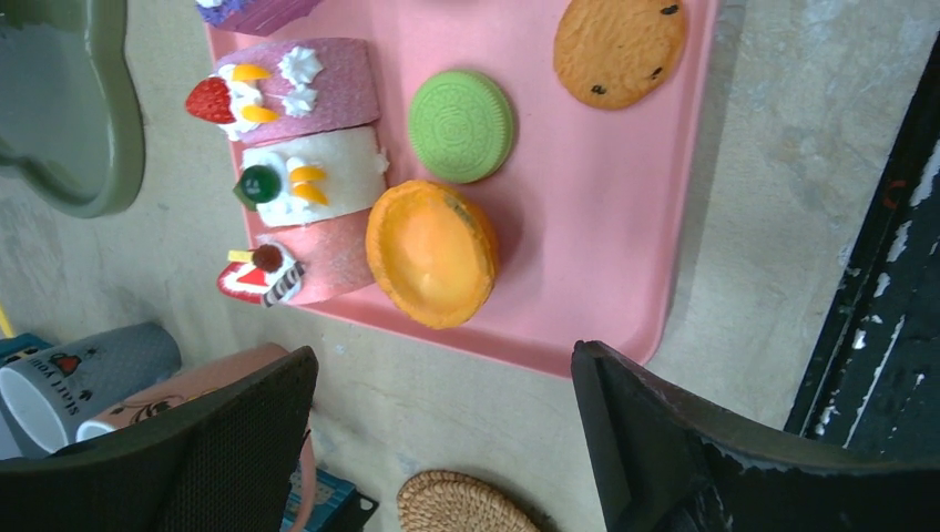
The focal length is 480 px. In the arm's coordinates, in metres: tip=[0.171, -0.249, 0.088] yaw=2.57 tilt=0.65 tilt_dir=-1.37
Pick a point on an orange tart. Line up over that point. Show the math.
Orange tart: pixel (432, 254)
Going straight down, the gripper lands at: (536, 274)
Gap right in the picture ≈ -0.038 m
Gap up in the picture ≈ 0.010 m
Picture right, in the arm's axes = (cos(yaw), sin(yaw)) = (cos(2.57), sin(2.57)) = (-0.841, 0.541)
Picture up, in the arm's axes = (-sin(yaw), cos(yaw)) = (-0.541, -0.841)
Move = gap right × picture right + gap up × picture up = -0.038 × (-0.841, 0.541) + 0.010 × (-0.541, -0.841) = (0.027, -0.029) m
Goal = tip + move = (0.171, -0.249) + (0.027, -0.029) = (0.198, -0.278) m
Distance to move = √(0.027² + (-0.029)²) = 0.040 m
Lined up before the move (within 0.02 m)? 0.040 ≥ 0.02, so no
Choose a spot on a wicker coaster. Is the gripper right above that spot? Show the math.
Wicker coaster: pixel (466, 504)
Going straight down, the gripper lands at: (536, 274)
Gap right in the picture ≈ -0.030 m
Gap up in the picture ≈ -0.143 m
Picture right, in the arm's axes = (cos(yaw), sin(yaw)) = (cos(2.57), sin(2.57)) = (-0.841, 0.541)
Picture up, in the arm's axes = (-sin(yaw), cos(yaw)) = (-0.541, -0.841)
Move = gap right × picture right + gap up × picture up = -0.030 × (-0.841, 0.541) + (-0.143) × (-0.541, -0.841) = (0.103, 0.104) m
Goal = tip + move = (0.171, -0.249) + (0.103, 0.104) = (0.274, -0.145) m
Distance to move = √(0.103² + 0.104²) = 0.146 m
Lined up (within 0.02 m)? 0.146 ≥ 0.02, so no
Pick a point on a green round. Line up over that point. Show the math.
Green round: pixel (461, 126)
Going straight down, the gripper lands at: (536, 274)
Gap right in the picture ≈ -0.030 m
Gap up in the picture ≈ 0.062 m
Picture right, in the arm's axes = (cos(yaw), sin(yaw)) = (cos(2.57), sin(2.57)) = (-0.841, 0.541)
Picture up, in the arm's axes = (-sin(yaw), cos(yaw)) = (-0.541, -0.841)
Move = gap right × picture right + gap up × picture up = -0.030 × (-0.841, 0.541) + 0.062 × (-0.541, -0.841) = (-0.008, -0.068) m
Goal = tip + move = (0.171, -0.249) + (-0.008, -0.068) = (0.163, -0.317) m
Distance to move = √((-0.008)² + (-0.068)²) = 0.068 m
Lined up before the move (within 0.02 m)? 0.068 ≥ 0.02, so no
